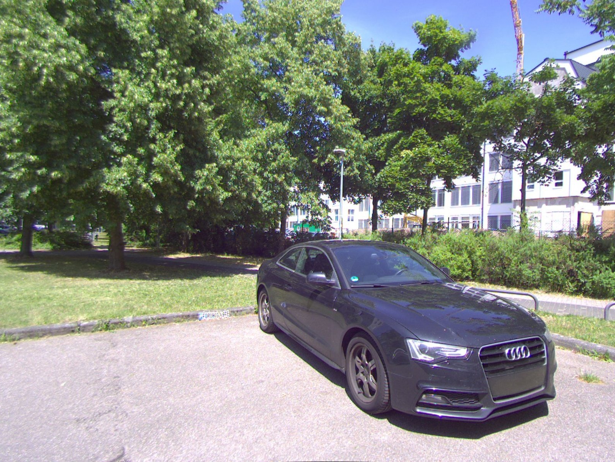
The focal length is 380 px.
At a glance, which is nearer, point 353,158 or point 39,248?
point 353,158

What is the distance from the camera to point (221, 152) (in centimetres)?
1149

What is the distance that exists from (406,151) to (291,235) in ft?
28.7

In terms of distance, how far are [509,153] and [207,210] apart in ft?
33.6

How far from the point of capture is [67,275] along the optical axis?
436 inches

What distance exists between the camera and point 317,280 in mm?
3842

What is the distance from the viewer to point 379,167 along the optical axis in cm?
1502

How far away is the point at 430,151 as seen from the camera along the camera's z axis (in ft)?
45.5

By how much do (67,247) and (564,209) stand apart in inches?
1716

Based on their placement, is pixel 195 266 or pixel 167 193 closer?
pixel 167 193

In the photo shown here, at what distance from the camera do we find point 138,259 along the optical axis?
16.8 meters

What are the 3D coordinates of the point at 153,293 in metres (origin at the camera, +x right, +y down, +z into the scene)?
(-3.21, 1.26, 8.14)

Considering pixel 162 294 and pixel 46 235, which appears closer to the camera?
pixel 162 294

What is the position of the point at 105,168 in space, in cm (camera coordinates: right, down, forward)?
(-526, -158, 1024)

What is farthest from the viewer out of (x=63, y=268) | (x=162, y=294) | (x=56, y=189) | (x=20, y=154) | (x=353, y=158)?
(x=353, y=158)

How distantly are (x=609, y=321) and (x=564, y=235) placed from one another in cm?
509

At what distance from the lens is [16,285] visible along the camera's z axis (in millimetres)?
9056

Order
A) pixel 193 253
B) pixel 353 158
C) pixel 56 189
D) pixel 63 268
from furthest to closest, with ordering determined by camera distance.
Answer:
pixel 193 253, pixel 353 158, pixel 63 268, pixel 56 189

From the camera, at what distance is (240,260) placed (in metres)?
17.4

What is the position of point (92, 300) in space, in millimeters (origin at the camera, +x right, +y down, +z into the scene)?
(-4000, 1240, 7313)

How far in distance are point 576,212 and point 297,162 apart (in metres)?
39.6

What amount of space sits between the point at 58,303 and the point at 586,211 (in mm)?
46836

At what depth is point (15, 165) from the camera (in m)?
10.1
